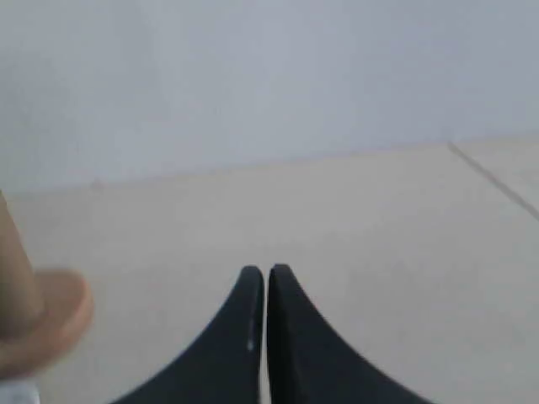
A hand reaching in from which edge of the photo is less likely to knock the wooden holder at <47, 305>, left or right? Return JSON. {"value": "right"}
Which of the image's two halves, left or right, should you print if you want the cardboard tube at <21, 299> in the print? Return JSON. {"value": "left"}
